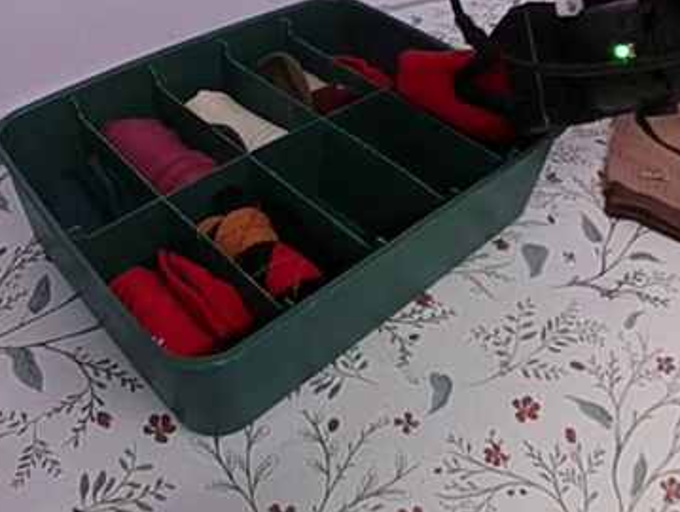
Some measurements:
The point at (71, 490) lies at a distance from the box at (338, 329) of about 16.0 cm.
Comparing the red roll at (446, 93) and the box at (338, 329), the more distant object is the red roll.
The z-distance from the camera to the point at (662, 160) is 50.5 cm.
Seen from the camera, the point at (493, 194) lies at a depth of 36.5 cm.
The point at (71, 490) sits 29.1 cm from the camera.
